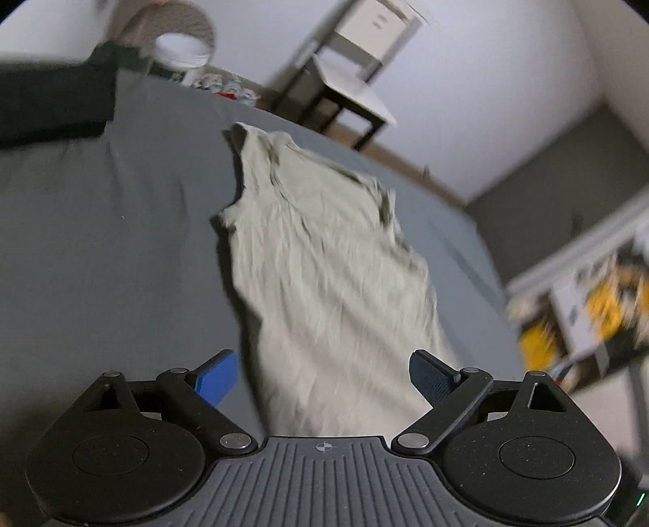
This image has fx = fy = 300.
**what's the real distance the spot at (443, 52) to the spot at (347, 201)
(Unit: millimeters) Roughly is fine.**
Roughly 1611 millimeters.

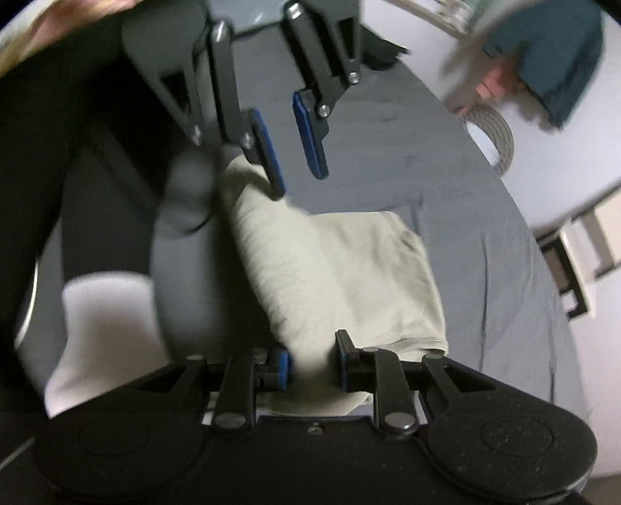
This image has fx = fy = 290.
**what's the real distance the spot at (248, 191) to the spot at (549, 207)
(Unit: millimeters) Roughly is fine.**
Roughly 1712 millimeters.

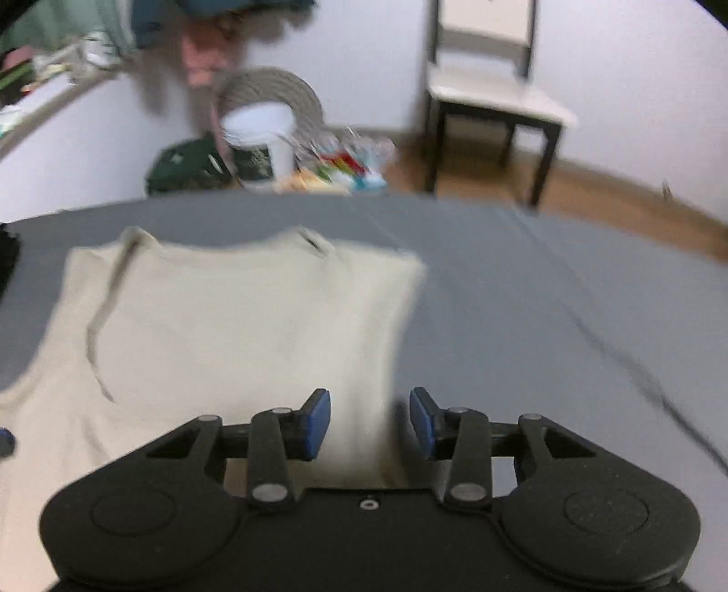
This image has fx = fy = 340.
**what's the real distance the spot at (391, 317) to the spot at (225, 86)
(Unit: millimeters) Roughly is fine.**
Roughly 1429 millimeters.

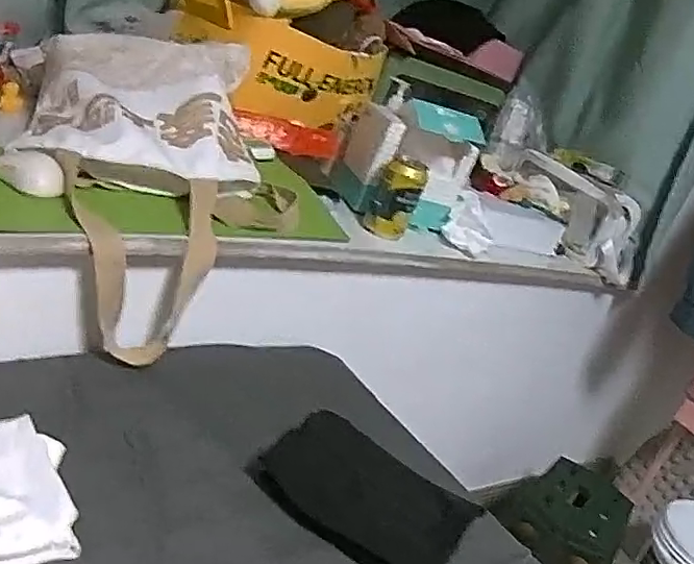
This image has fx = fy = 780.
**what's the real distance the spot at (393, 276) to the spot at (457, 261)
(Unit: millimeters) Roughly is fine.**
Roughly 97 millimeters.

